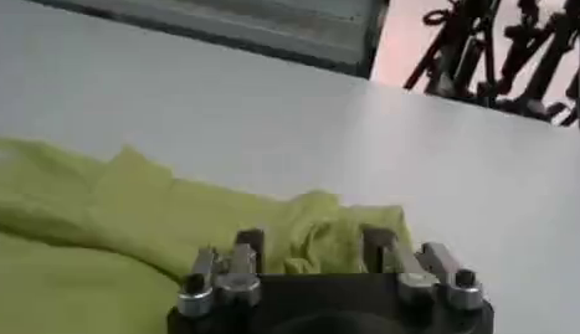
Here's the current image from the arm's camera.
Pick the farther one: the spot at pixel [409, 70] or the spot at pixel [294, 128].
spot at pixel [409, 70]
Distance of the spot at pixel [112, 183] from the lens in mm? Digits only.
274
Let me know the depth of the spot at pixel [316, 19]. (Unit: mm) Digits only.
1228
The spot at pixel [409, 70] from the spot at pixel [293, 11], distance in mm? Digits only.
448
Pick the farther one: the spot at pixel [293, 11] or the spot at pixel [357, 91].
spot at pixel [293, 11]
